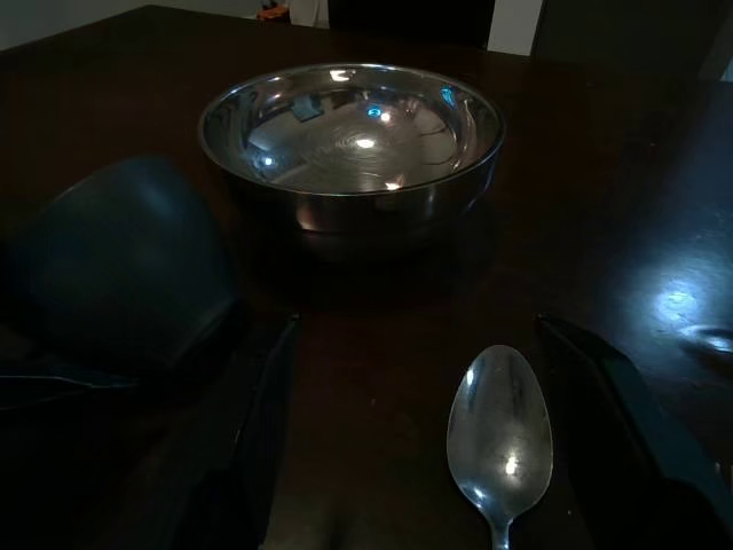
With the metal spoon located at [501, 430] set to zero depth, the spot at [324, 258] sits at 2.3 in.
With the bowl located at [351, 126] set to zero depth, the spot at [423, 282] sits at -1.6 in.
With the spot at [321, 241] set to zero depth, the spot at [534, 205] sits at 4.0 in.
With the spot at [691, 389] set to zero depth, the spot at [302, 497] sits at -1.5 in.
